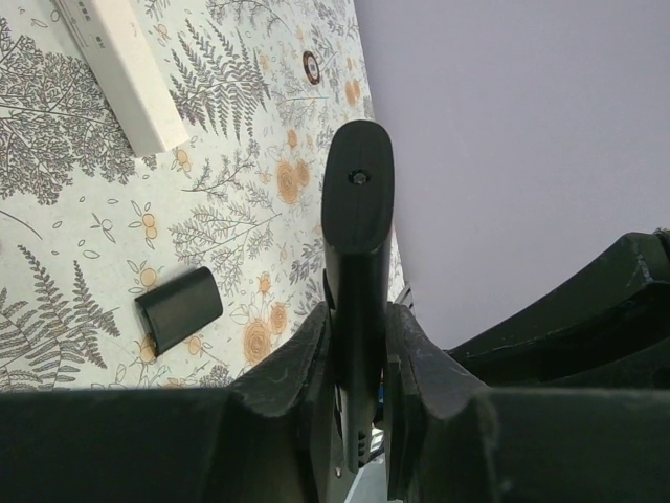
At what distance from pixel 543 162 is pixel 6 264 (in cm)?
73.6

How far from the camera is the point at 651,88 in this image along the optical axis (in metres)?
0.652

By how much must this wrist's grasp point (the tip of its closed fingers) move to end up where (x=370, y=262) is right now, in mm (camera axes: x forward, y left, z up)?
(-65, 4, 18)

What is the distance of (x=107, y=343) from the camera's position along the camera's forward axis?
26.2cm

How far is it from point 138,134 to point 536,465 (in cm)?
30.1

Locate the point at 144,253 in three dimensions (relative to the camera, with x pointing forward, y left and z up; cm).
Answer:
(29.4, 11.9, -0.1)

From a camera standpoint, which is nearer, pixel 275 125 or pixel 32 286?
pixel 32 286

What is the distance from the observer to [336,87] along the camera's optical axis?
25.31 inches

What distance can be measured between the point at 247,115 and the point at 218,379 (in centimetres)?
23.4

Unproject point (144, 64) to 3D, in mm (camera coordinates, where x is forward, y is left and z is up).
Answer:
(278, 113, 112)

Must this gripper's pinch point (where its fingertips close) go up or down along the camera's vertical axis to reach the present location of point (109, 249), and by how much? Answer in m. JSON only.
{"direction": "up", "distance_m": 0.021}

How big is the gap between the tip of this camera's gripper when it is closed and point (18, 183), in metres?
0.188

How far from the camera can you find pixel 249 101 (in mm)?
427

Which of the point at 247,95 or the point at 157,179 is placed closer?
the point at 157,179

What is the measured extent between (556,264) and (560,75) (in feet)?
1.031

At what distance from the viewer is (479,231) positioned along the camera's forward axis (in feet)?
2.624

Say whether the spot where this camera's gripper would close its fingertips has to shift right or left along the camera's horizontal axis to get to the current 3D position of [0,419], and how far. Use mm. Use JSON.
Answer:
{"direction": "left", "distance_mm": 34}

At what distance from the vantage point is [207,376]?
332mm

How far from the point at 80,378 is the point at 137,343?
4.0 centimetres

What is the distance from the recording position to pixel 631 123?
672 mm

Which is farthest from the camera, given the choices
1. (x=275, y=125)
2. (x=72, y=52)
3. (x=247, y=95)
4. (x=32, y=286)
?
(x=275, y=125)

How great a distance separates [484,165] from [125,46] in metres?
0.632

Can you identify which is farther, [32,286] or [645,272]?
[32,286]

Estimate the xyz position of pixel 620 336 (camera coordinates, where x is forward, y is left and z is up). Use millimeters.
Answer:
(151, -101, -30)

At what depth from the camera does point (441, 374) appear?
0.083 meters

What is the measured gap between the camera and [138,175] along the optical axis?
0.297 metres

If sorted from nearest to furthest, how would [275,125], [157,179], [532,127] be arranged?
1. [157,179]
2. [275,125]
3. [532,127]
